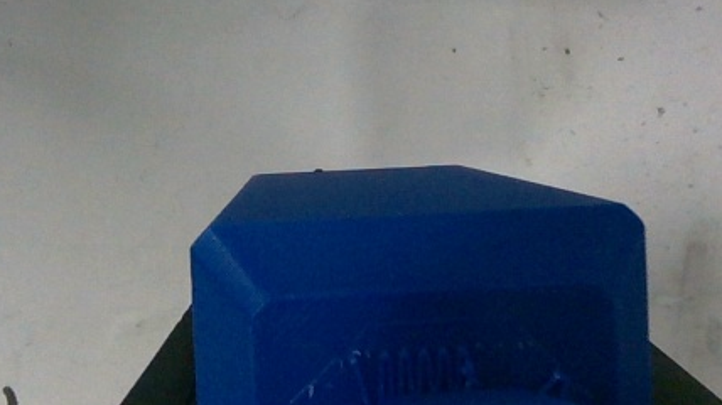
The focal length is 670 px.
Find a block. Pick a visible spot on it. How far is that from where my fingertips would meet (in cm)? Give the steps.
Where the fingertips would meet: at (357, 287), depth: about 10.0 cm
Block: at (422, 338), depth: about 6.1 cm
Forward = object depth - fingertip depth = 6.1 - 10.0 = -3.9 cm
Right of the fingertips: about 0.3 cm
Down from the fingertips: about -0.4 cm
Distance = sqrt(forward^2 + right^2 + down^2) = sqrt((-3.9)^2 + 0.3^2 + (-0.4)^2) = 3.9 cm
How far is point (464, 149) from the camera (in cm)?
19.0
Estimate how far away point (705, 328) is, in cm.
19.8
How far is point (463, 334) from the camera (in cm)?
6.2
